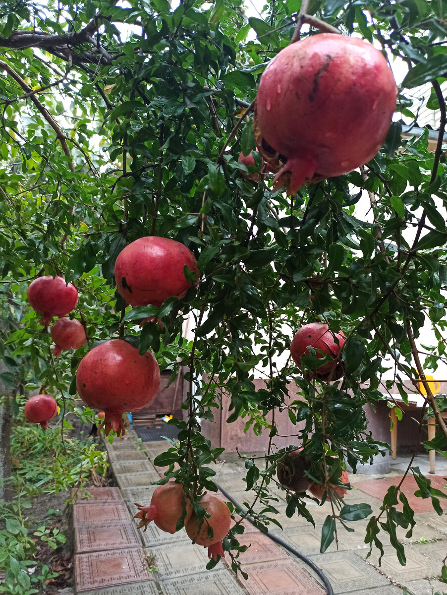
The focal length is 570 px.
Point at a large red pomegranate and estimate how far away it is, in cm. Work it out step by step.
Pixel: (323, 108)
Edge pixels: (274, 182), (366, 42)
Apparent size = sqrt((366 - 274)^2 + (182 - 42)^2) = 168 px
True size ≈ 11.0 cm
Distance from the camera = focal length * true size / apparent size = 570 * 11.0 / 168 = 37.3 cm
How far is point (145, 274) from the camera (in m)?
0.49
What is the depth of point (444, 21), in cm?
40.0
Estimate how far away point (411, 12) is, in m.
0.41
